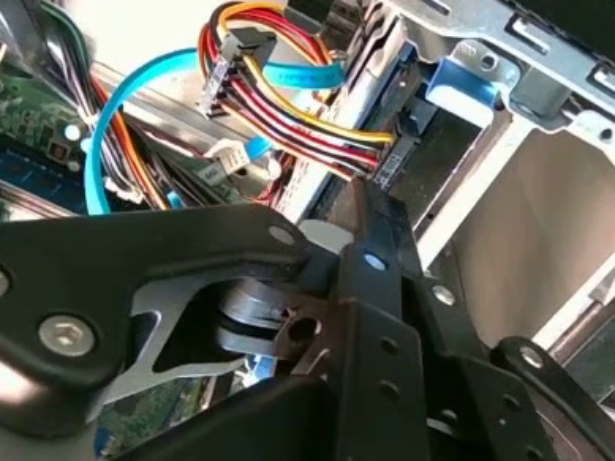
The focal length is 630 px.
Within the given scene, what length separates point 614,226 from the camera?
7.76 inches

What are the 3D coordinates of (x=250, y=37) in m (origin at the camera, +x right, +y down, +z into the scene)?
(-0.014, -0.048, 0.158)

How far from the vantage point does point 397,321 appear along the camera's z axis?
0.328 ft

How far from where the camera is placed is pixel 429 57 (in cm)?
15.2

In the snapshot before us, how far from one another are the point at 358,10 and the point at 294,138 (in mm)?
130

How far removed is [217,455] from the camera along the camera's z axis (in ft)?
0.23

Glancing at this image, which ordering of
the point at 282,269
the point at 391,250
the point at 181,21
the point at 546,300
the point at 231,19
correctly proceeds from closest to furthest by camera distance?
the point at 282,269 < the point at 391,250 < the point at 231,19 < the point at 546,300 < the point at 181,21

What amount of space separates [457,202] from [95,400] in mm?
123

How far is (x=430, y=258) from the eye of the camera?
7.14 inches

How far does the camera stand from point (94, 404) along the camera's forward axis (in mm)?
73

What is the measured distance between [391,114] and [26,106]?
22.8 cm

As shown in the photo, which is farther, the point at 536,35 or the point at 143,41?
the point at 143,41

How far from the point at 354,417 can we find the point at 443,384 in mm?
30

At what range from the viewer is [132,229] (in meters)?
0.10

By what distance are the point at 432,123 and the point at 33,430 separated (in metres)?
0.12

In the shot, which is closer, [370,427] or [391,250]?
[370,427]

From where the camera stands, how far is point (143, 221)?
9.9 centimetres

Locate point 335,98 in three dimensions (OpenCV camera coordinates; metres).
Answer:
(0.010, -0.046, 0.220)

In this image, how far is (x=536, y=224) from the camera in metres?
0.25

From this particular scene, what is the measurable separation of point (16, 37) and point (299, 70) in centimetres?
9.1

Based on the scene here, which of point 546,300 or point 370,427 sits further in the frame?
point 546,300

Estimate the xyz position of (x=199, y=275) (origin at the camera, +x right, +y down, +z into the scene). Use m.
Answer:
(-0.017, 0.007, 0.098)

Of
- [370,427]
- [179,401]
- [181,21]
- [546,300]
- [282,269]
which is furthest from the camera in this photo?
[179,401]
